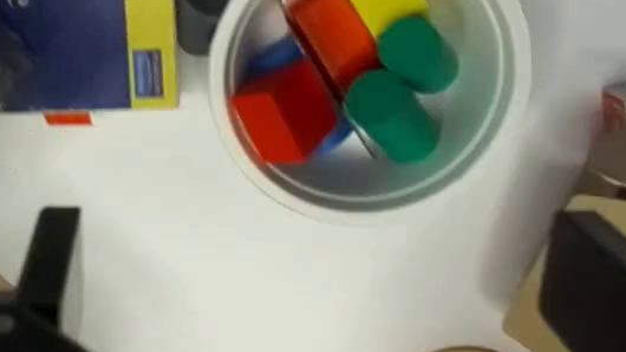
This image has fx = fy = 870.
1. What is the depth value of the surface at x=49, y=76? I need it in cm. Answer in JSON.
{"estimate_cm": 44.2}
2. For this image, determine the depth of the surface at x=121, y=323. I need it in cm. Answer in JSON.
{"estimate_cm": 53.4}
3. Which of these is closer to the viewer: the surface at x=353, y=215 or the surface at x=312, y=327? Answer in JSON.
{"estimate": "surface at x=353, y=215"}
4. Give the depth of the surface at x=617, y=123 relative to the camera. I need it in cm. Answer in JSON.
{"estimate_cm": 50.0}
5. Work out how far the surface at x=385, y=23 is from the camera's viewpoint. I need it in cm. Answer in JSON.
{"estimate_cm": 44.6}
